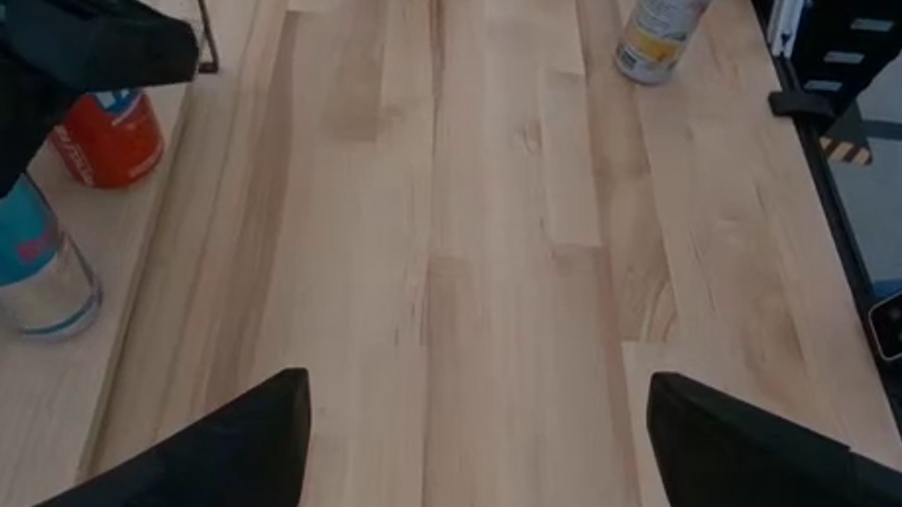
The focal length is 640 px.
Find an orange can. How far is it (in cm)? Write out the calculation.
Location: (109, 136)
Endpoints: (62, 155), (155, 123)
Span in the image = √((155 - 62)² + (155 - 123)²) = 98 px
Physical span ≈ 5.8 cm
Depth = focal length · physical span / span in the image = 640 · 5.8 / 98 = 37.9 cm
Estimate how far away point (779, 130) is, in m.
0.584
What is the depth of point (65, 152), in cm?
39.1
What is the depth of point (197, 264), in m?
0.446
